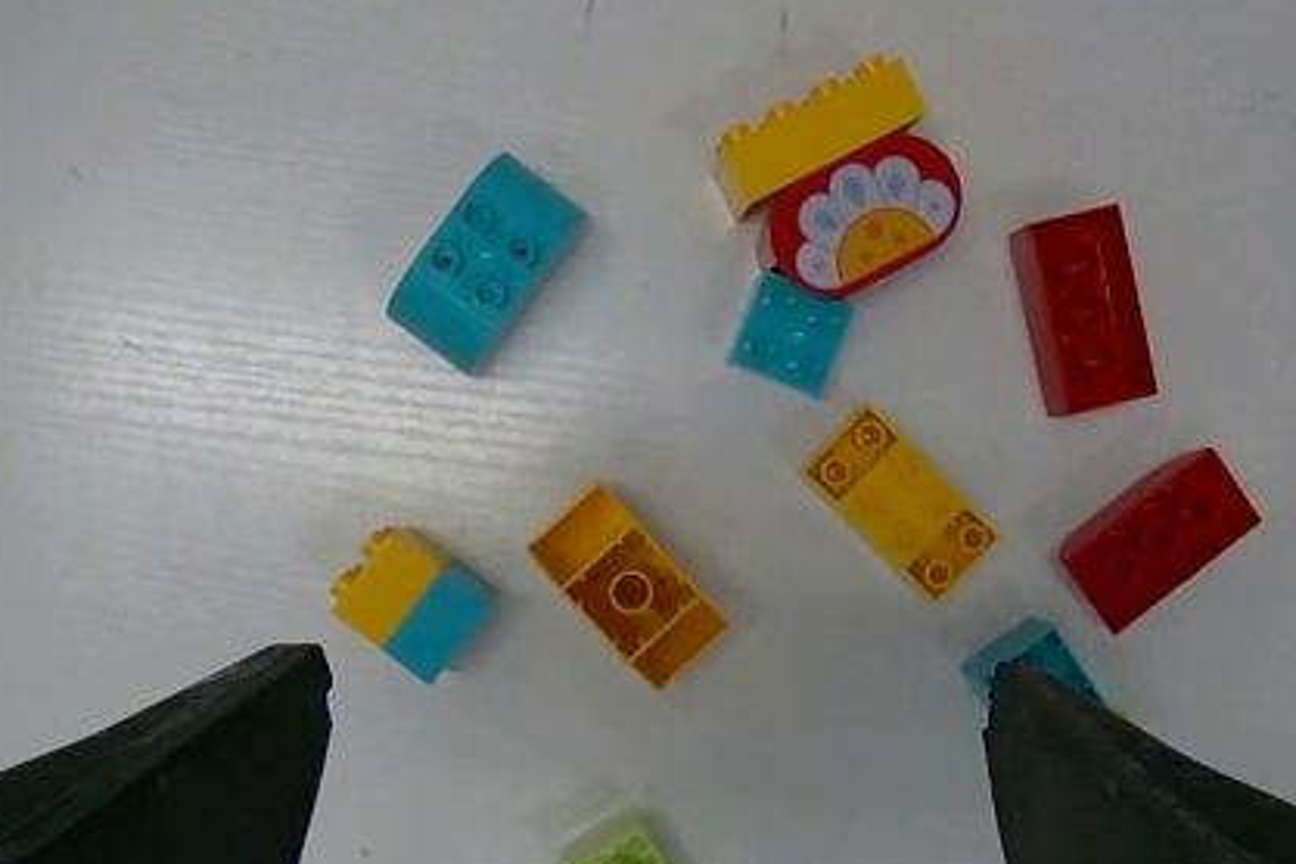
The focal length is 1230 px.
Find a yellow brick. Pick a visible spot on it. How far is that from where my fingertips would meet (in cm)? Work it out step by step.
Where the fingertips would meet: at (649, 682), depth ≈ 14.9 cm
Yellow brick: at (377, 595), depth ≈ 37.4 cm
Forward = object depth − fingertip depth = 37.4 − 14.9 = 22.5 cm
Right of the fingertips ≈ -9.3 cm
Down from the fingertips ≈ -0.2 cm
Straight-line distance = √(forward² + right² + down²) = √(22.5² + (-9.3)² + (-0.2)²) = 24.3 cm
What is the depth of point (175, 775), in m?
0.108
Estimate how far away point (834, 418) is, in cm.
41.3
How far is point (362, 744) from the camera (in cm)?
40.8
